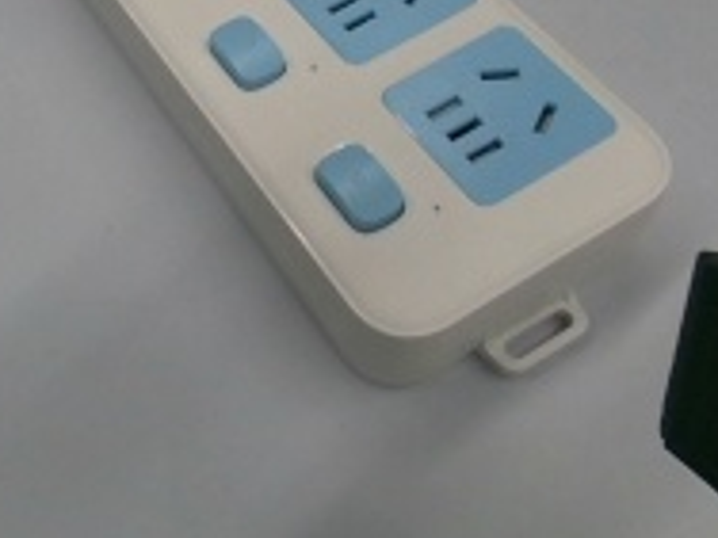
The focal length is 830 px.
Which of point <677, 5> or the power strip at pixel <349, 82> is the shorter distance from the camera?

power strip at pixel <349, 82>

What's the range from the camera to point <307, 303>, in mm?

181

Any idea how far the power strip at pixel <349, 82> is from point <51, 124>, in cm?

8

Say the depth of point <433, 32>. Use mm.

185

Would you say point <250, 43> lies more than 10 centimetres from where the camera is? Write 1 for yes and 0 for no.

1

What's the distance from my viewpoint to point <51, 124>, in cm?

21

